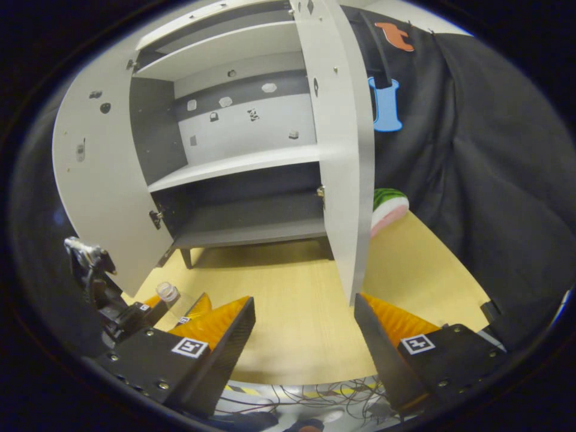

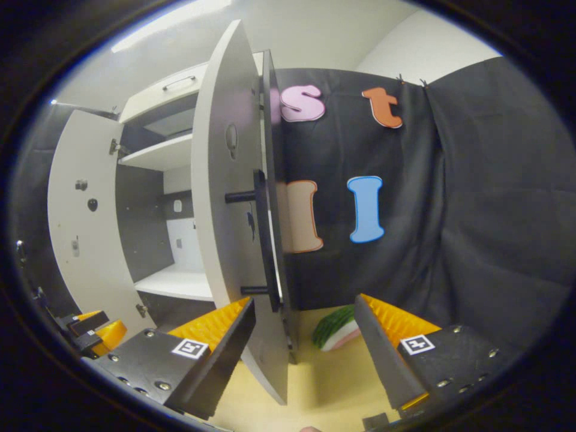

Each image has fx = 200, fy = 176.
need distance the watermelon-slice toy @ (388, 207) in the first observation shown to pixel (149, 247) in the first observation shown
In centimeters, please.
66.4 cm.
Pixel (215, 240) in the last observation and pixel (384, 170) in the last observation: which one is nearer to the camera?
Pixel (215, 240) in the last observation.
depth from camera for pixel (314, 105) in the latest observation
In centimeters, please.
70.1 cm.
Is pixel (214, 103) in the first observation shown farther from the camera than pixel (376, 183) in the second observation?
Nope.
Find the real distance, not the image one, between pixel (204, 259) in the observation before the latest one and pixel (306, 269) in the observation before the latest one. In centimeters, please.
37.9 cm.
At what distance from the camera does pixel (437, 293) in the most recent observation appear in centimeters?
65.3 cm.
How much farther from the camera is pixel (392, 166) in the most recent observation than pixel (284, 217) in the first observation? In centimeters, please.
9.8 cm.
